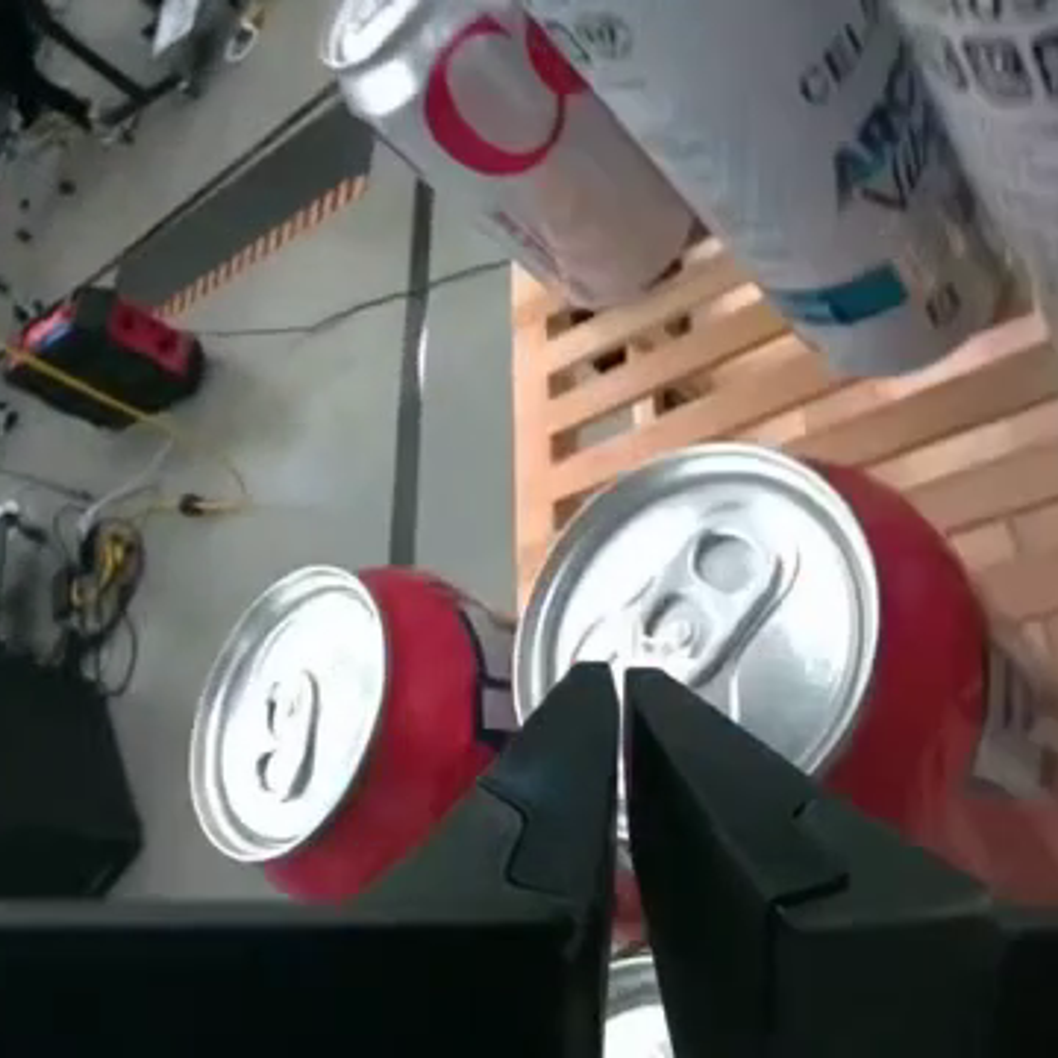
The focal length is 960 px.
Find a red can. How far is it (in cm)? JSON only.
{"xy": [357, 715], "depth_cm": 15.8}
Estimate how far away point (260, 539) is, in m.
2.205
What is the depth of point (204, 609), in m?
2.241
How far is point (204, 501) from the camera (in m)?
2.414
